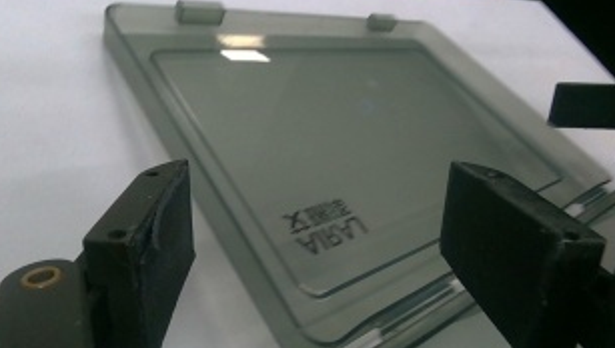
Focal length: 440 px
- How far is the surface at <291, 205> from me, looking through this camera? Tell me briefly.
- Approximately 15.4 centimetres.
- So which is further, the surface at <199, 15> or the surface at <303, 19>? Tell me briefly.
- I'd go with the surface at <303, 19>.
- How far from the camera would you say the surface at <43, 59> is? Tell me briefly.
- Around 13.8 centimetres.
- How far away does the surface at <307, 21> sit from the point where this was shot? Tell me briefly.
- The surface at <307, 21> sits about 22.8 centimetres away.
